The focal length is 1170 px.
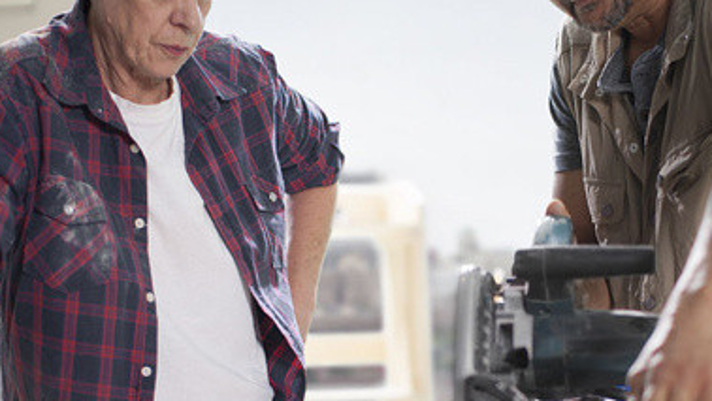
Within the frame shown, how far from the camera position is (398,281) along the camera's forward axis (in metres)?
3.76

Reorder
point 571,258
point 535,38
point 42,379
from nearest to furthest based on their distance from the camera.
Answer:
point 571,258, point 42,379, point 535,38

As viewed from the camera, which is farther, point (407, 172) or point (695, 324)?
point (407, 172)

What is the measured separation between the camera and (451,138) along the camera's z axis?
3880mm

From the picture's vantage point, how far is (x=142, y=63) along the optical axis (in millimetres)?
1815

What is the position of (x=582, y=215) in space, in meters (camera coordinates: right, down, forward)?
(0.41, 0.03, 2.11)

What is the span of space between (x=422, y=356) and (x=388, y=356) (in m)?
0.11

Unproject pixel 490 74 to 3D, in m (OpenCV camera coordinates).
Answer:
(0.44, -0.41, 3.83)

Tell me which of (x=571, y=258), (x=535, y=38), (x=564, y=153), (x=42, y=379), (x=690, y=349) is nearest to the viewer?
(x=690, y=349)

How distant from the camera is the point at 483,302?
1468 millimetres

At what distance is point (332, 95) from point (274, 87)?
190 centimetres

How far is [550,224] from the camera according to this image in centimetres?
169

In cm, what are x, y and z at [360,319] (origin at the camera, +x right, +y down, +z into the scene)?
(2, 39, 387)

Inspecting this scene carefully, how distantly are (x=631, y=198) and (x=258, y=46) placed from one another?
27.9 inches

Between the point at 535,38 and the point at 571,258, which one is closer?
the point at 571,258

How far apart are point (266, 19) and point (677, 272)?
242 cm

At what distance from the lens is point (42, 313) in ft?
5.71

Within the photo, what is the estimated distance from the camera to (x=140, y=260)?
175 centimetres

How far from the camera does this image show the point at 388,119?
12.9 feet

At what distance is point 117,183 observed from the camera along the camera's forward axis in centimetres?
178

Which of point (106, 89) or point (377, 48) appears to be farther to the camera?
point (377, 48)

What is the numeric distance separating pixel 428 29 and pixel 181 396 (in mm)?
2313

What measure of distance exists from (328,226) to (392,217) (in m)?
1.59
